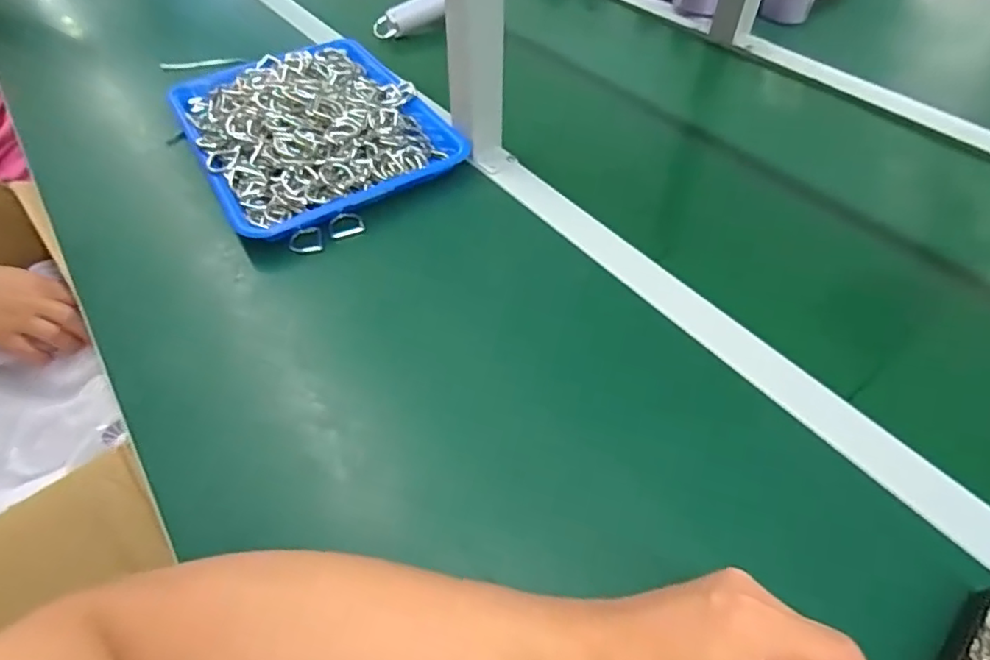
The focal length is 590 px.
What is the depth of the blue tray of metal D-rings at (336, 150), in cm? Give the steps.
Edge pixels: (231, 226), (458, 131)
True size ~ 28.0 cm
Apparent size = sqrt((458 - 231)**2 + (226 - 131)**2) = 246 px
Depth = focal length * true size / apparent size = 590 * 28.0 / 246 = 67.2 cm
